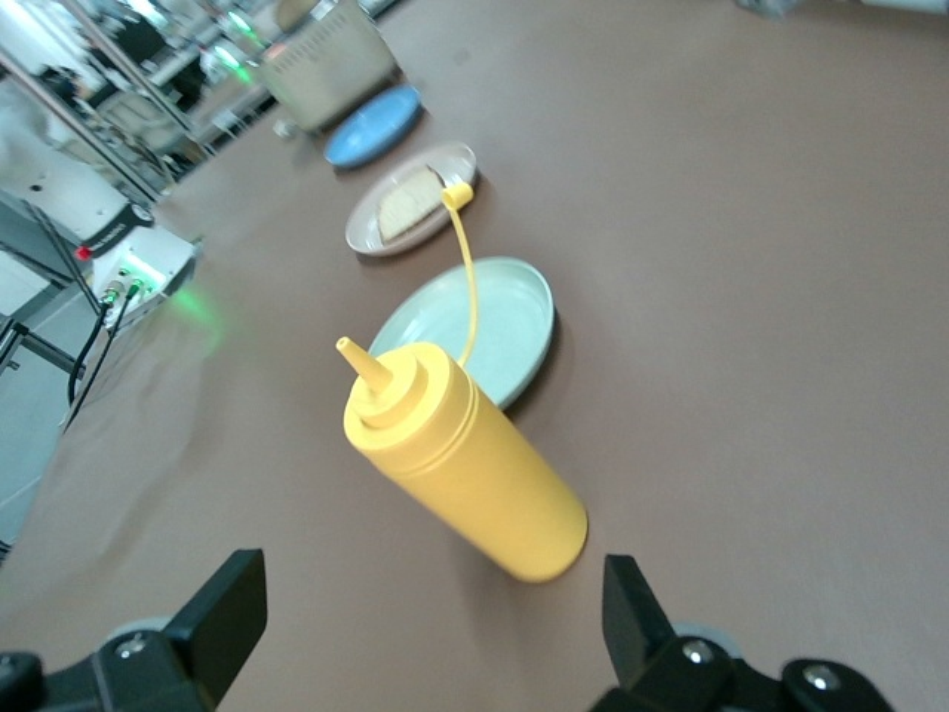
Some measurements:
In this image, is the yellow plastic squeeze bottle narrower than 3 cm? Yes or no? Answer: No
I'd like the distance from the camera to the yellow plastic squeeze bottle. Tell me briefly. Answer: The yellow plastic squeeze bottle sits about 24.4 cm away.
